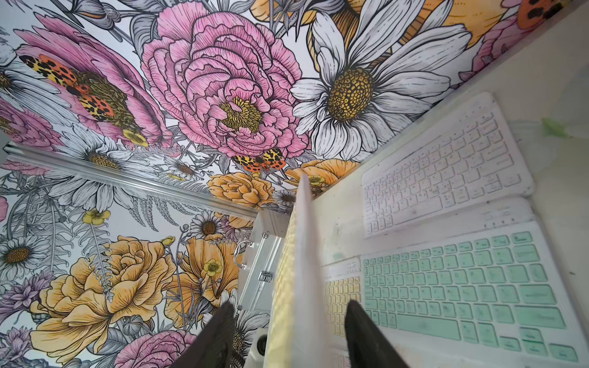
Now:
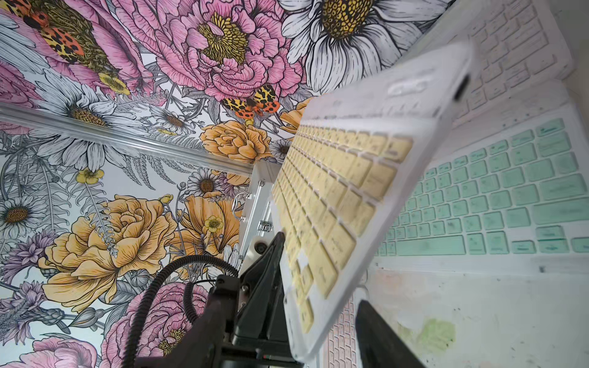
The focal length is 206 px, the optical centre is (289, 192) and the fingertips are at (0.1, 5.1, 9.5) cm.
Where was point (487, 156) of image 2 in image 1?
[473, 250]
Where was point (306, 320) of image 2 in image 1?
out of view
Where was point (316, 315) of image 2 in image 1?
out of view
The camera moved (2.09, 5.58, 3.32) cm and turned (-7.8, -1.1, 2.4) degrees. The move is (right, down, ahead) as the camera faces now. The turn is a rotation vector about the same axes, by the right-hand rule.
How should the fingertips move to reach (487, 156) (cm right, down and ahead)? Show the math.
In image 1: (473, 250)
Lens distortion: small, but non-square pixels can throw off triangulation
Estimated depth ~ 21.5 cm
Right of the camera ~ 20.7 cm
Down from the camera ~ -3.5 cm
Offset = (right, down, depth) - fingertips = (20.7, -3.5, 21.5) - (0.1, 5.1, 9.5) = (20.6, -8.6, 12.0) cm
Between the fingers? no
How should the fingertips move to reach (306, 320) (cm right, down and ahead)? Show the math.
In image 1: out of view, so can't triangulate
Estimated depth ~ 9.8 cm
Right of the camera ~ 0.8 cm
Down from the camera ~ 5.7 cm
Offset = (right, down, depth) - fingertips = (0.8, 5.7, 9.8) - (0.1, 5.1, 9.5) = (0.7, 0.6, 0.3) cm
Between the fingers? yes
